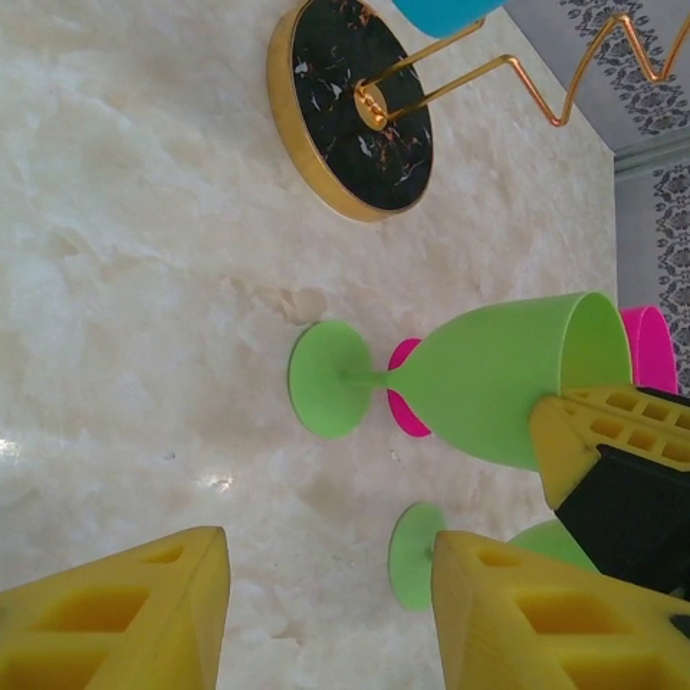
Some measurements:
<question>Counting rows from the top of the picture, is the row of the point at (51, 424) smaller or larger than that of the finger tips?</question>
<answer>smaller</answer>
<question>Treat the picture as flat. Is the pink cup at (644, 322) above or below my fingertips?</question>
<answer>above</answer>
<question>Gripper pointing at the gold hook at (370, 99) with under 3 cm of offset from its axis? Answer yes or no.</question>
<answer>no</answer>
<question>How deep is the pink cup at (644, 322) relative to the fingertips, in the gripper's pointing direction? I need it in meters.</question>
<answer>about 0.236 m</answer>
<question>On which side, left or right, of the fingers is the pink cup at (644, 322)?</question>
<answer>right</answer>
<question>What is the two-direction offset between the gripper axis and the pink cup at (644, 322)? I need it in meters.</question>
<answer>0.184 m right, 0.059 m down</answer>
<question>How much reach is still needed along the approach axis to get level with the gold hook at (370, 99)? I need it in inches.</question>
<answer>about 14.0 in</answer>
